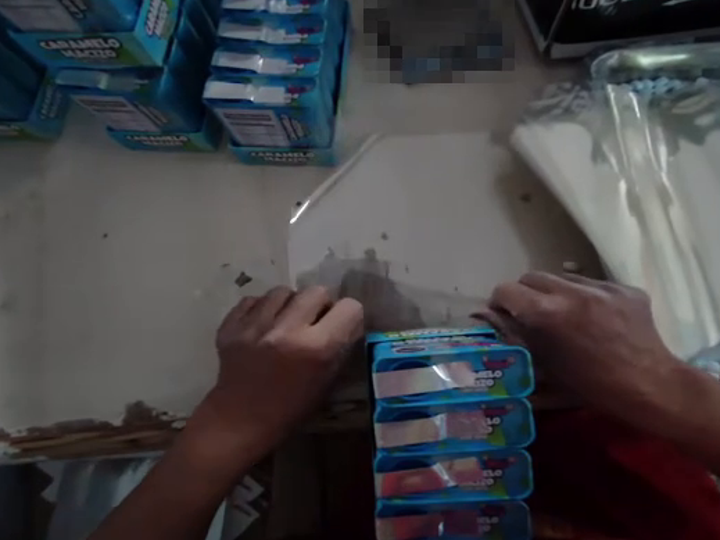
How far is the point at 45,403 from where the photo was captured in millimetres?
367

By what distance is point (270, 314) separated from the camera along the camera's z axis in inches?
10.80

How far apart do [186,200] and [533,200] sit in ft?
1.011

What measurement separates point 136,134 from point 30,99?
105 mm

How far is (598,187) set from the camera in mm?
369

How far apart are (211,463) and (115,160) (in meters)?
0.357

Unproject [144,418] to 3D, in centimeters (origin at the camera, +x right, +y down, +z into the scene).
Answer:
(-17.1, 15.7, 35.3)

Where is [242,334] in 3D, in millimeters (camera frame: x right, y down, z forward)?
(-69, 51, 262)

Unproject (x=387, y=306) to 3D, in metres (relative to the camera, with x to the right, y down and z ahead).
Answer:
(0.023, 0.039, 0.354)

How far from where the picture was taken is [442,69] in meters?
0.414

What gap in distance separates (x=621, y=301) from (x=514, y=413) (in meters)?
0.104

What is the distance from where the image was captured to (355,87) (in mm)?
429

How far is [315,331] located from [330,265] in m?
0.124

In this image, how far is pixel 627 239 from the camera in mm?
355

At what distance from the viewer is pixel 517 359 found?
0.227 metres

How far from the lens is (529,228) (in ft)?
1.228

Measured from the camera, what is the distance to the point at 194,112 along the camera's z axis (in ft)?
1.209
